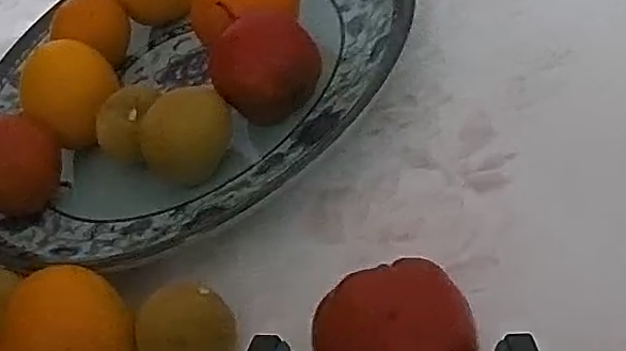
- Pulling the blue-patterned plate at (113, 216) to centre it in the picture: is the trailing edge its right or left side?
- left
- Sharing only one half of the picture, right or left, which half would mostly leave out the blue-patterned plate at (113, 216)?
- right
